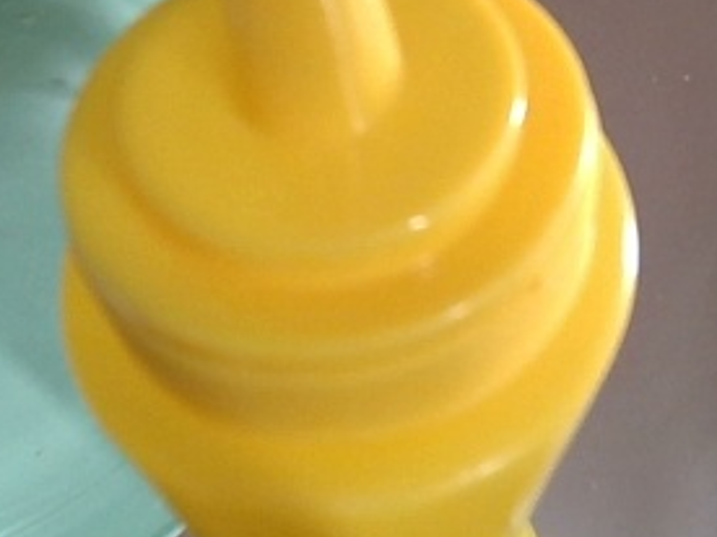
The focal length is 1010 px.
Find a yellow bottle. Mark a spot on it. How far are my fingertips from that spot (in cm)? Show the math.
Where the fingertips would meet: pixel (420, 523), depth ≈ 16.4 cm
Yellow bottle: pixel (352, 268), depth ≈ 6.4 cm
Ahead = object depth - fingertip depth = 6.4 - 16.4 = -10.0 cm
Right of the fingertips ≈ 0.2 cm
Down from the fingertips ≈ -5.3 cm
Total distance = sqrt(ahead^2 + right^2 + down^2) = sqrt((-10.0)^2 + 0.2^2 + (-5.3)^2) = 11.3 cm
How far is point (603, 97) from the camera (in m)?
0.339
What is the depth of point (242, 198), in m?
0.066
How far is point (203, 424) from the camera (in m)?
0.067
